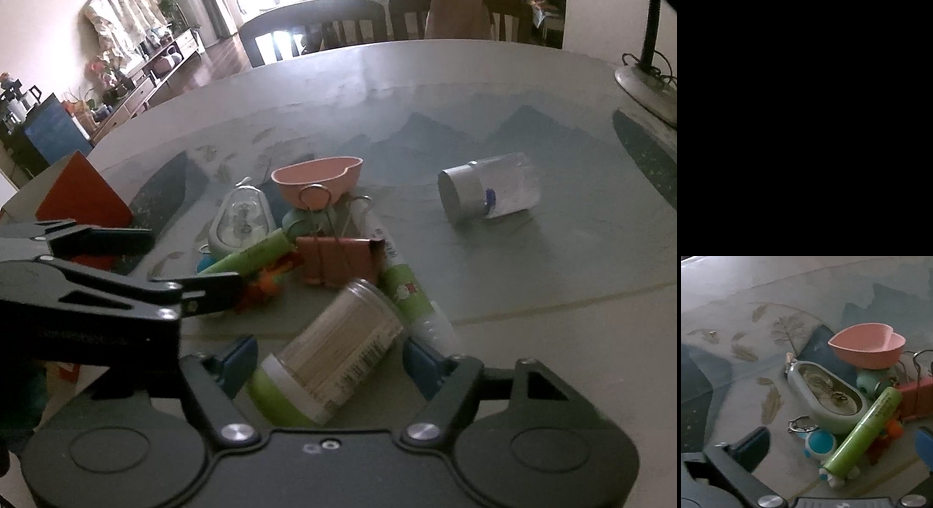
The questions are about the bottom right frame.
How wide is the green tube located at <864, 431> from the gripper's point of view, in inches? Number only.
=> 0.7
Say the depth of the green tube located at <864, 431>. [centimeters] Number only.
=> 17.0
